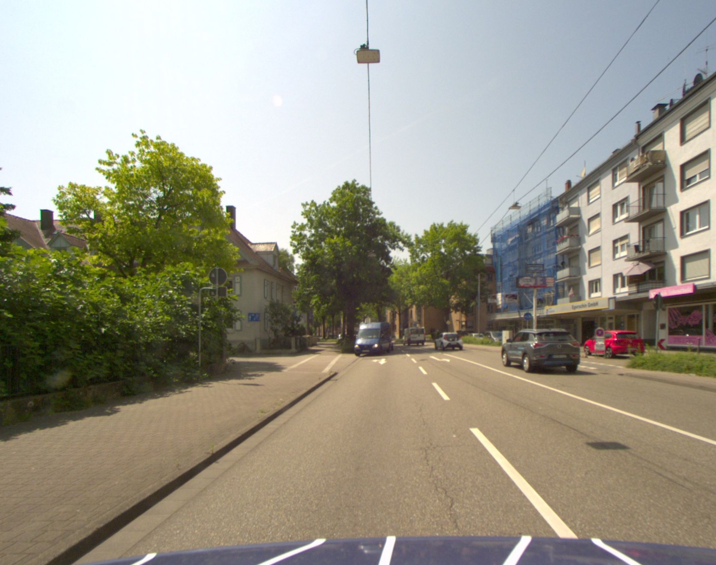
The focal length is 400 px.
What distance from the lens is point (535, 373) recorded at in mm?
13128

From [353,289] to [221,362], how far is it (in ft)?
80.8

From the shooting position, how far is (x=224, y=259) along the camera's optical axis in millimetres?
23270

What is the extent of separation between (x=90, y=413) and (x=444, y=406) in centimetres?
746

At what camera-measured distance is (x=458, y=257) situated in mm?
59221

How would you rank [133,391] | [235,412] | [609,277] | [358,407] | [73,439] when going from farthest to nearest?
[609,277], [133,391], [358,407], [235,412], [73,439]

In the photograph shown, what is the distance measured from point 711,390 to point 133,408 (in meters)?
13.9

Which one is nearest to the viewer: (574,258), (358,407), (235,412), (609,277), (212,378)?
(235,412)

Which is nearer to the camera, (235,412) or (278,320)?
(235,412)

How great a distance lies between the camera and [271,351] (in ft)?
103

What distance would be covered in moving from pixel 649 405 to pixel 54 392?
12.1 meters

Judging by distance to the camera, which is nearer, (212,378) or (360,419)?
(360,419)

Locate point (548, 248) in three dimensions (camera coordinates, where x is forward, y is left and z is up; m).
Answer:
(41.52, -20.26, 3.54)

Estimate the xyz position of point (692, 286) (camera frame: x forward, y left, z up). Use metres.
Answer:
(19.86, -17.72, -0.18)

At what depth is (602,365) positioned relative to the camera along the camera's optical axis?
54.9 ft

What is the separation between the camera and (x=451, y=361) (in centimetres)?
2109

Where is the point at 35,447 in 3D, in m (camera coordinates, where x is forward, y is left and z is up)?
(6.02, 4.71, -2.45)

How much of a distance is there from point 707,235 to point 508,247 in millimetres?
28493

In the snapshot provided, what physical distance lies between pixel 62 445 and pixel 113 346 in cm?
433

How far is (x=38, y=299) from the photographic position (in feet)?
26.9

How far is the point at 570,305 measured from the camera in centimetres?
3417

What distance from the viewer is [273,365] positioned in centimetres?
2129

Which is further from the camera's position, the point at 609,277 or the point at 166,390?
the point at 609,277
